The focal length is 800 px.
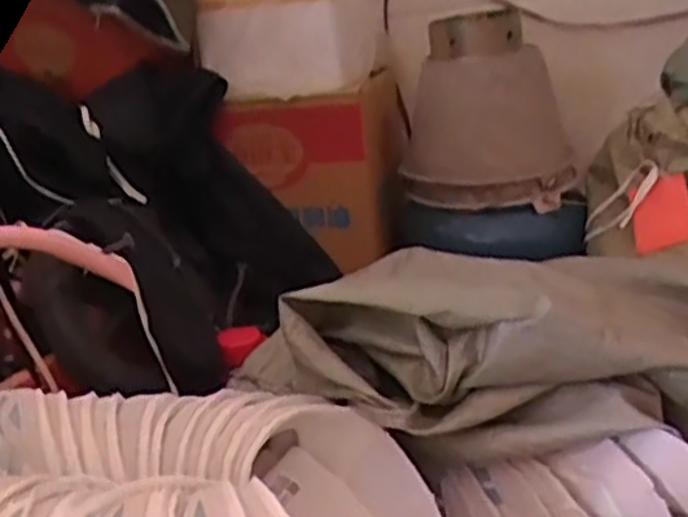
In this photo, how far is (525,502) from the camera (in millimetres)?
724

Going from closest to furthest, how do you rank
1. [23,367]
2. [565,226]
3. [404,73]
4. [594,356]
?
[594,356]
[23,367]
[565,226]
[404,73]

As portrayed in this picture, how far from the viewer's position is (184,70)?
1.09 metres

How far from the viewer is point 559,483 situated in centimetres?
70.6

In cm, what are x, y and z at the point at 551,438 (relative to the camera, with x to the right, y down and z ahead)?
(18.1, 15.7, 69.7)

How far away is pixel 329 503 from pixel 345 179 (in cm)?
53.4

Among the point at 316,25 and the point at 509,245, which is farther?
the point at 509,245

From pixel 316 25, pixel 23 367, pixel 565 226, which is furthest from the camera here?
pixel 565 226

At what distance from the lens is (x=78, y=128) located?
3.325 ft

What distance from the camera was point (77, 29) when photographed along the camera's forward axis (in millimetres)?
1142

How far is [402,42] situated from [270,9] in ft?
0.93

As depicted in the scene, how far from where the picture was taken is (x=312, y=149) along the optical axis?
1120 mm

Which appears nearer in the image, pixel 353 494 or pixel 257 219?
pixel 353 494

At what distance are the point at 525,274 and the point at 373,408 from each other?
0.626 feet

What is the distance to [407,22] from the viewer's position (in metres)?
1.20

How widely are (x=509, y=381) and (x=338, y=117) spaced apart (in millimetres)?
508

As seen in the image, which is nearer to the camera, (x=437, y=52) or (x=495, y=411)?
(x=495, y=411)

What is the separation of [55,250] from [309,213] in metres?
0.40

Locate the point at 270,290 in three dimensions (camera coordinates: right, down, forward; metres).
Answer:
(-0.111, 0.049, 1.203)

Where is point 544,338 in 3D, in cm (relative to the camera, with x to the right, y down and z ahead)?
(16.9, 6.7, 66.9)

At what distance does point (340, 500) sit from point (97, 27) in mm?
754

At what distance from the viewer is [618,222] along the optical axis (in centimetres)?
114.8

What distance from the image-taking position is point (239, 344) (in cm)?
101.8
